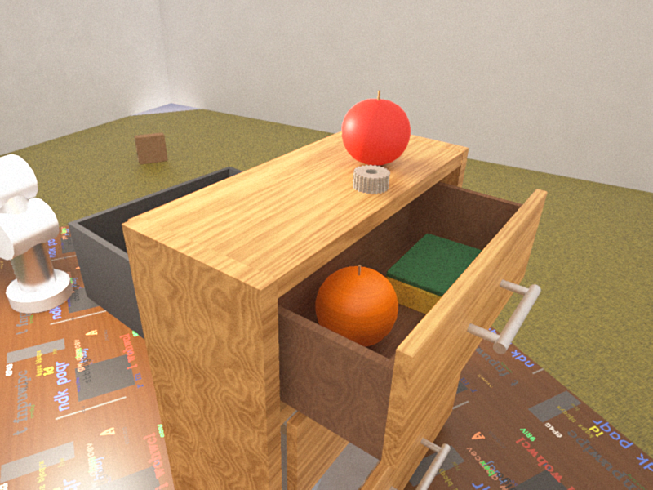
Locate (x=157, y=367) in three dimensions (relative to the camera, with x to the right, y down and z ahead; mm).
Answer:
(-164, 118, 480)

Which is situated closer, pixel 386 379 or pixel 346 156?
pixel 386 379

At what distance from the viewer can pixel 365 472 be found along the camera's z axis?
666 mm

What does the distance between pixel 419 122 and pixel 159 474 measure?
13.267 ft

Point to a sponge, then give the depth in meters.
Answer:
(429, 271), 0.539 meters

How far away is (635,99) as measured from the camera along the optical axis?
139.22 inches

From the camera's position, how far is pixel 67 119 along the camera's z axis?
443.9cm

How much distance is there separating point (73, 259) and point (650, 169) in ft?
13.044

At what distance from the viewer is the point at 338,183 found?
49.8cm

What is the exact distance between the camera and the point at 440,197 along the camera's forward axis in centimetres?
61.4

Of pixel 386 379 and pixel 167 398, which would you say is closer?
pixel 386 379

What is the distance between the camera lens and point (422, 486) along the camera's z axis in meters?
0.584

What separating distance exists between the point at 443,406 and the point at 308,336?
15.83 inches

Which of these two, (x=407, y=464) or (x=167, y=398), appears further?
(x=407, y=464)

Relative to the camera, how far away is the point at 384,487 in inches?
22.07

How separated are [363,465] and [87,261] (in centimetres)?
62.9

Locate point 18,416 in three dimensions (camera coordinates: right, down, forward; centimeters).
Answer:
(-46.8, 26.0, 75.2)

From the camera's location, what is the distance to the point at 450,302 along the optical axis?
1.188ft
